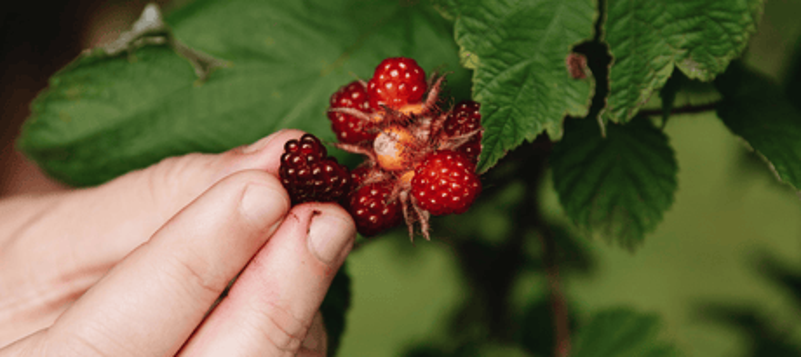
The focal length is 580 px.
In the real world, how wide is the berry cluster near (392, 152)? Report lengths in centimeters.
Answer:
4.4 centimeters.
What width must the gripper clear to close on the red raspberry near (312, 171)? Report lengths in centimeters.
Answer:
1.5 centimeters.
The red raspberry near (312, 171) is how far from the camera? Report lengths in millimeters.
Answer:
118 millimeters.
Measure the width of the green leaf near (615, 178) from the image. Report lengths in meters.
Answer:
0.035 meters.
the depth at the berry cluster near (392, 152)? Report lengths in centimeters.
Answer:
12.4 centimeters.
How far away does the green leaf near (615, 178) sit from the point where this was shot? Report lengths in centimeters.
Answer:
15.6 centimeters.
